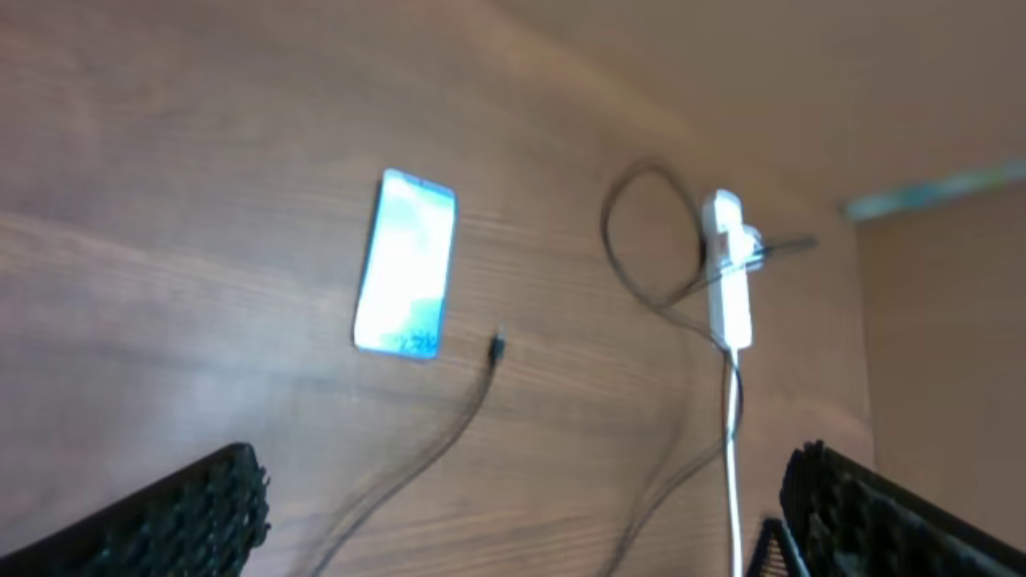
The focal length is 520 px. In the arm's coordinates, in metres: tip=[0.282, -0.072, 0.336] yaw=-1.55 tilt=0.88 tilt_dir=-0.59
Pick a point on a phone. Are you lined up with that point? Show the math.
Phone: at (401, 306)
Going straight down, the gripper lands at: (239, 422)
Error right in the picture ≈ 0.115 m
Error up in the picture ≈ 0.097 m
Picture right, in the arm's axes = (cos(yaw), sin(yaw)) = (cos(-1.55), sin(-1.55)) = (0.021, -1.000)
Picture up, in the arm's axes = (-sin(yaw), cos(yaw)) = (1.000, 0.021)
Move = error right * picture right + error up * picture up = 0.115 * (0.021, -1.000) + 0.097 * (1.000, 0.021) = (0.099, -0.113) m
Target = tip + move = (0.282, -0.072) + (0.099, -0.113) = (0.381, -0.185) m
Length of the move = sqrt(0.099^2 + (-0.113)^2) = 0.150 m
Lined up (within 0.02 m)? 0.150 >= 0.02, so no
